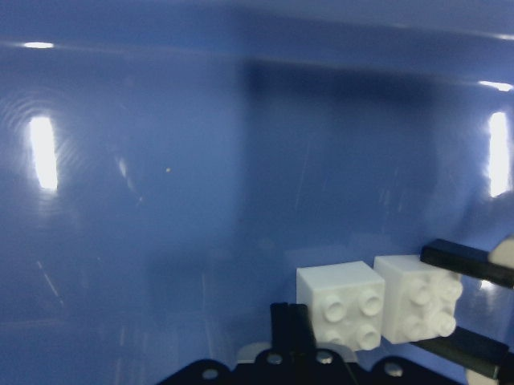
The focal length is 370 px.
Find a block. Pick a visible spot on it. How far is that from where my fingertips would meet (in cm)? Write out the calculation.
Where the fingertips would meet: pixel (288, 327), depth ≈ 16.0 cm
Block: pixel (341, 293), depth ≈ 14.3 cm
Forward = object depth − fingertip depth = 14.3 − 16.0 = -1.7 cm
Right of the fingertips ≈ 1.9 cm
Down from the fingertips ≈ -1.9 cm
Straight-line distance = √(forward² + right² + down²) = √((-1.7)² + 1.9² + (-1.9)²) = 3.2 cm
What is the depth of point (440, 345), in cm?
15.8
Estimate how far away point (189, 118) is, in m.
0.135
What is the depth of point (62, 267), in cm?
13.7
